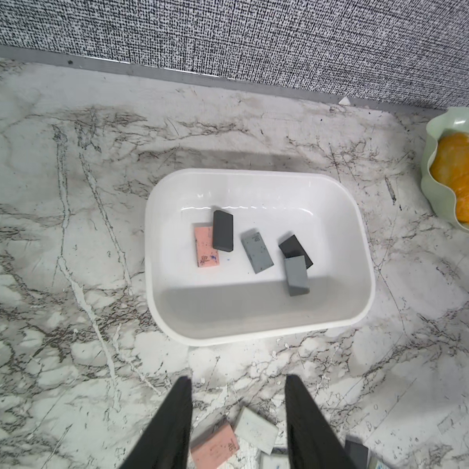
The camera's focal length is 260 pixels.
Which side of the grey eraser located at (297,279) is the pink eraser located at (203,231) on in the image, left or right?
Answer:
left
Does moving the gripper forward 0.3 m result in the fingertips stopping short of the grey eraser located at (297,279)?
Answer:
no
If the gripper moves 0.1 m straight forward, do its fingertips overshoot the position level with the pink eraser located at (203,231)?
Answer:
no
